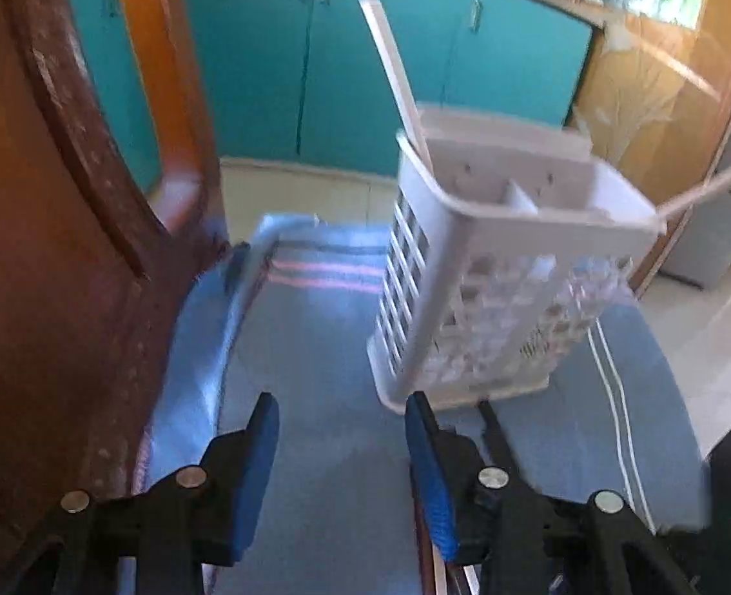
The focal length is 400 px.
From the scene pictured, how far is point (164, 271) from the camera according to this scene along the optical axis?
173mm

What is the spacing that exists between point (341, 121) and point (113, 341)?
1.153 m

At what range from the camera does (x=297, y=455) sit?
8.24 inches

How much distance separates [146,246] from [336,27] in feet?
3.480

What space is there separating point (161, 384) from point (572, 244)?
21.0 centimetres

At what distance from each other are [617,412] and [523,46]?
1.097m

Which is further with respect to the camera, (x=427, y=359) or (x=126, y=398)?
(x=427, y=359)

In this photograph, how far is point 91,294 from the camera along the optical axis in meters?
0.121

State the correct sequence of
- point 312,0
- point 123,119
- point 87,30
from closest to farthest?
1. point 87,30
2. point 123,119
3. point 312,0

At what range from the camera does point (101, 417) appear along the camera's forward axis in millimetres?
120

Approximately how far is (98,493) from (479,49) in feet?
4.052

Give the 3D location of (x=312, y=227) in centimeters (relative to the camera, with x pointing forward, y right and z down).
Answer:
(34.0, -4.6, -6.1)

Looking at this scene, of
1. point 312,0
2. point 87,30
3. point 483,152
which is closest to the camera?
point 483,152

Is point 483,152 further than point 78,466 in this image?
Yes

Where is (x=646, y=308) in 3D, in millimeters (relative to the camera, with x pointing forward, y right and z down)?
(1124, 979, 33)

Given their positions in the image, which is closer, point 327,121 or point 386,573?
point 386,573

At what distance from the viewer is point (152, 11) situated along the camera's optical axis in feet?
0.516

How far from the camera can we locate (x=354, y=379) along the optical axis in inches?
9.99

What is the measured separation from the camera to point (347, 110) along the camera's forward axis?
1.113m

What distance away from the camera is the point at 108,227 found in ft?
0.427

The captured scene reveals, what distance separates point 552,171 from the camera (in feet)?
0.723

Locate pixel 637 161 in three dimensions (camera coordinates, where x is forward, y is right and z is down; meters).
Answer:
(0.773, 0.681, -0.340)

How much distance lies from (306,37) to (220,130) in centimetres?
41.3
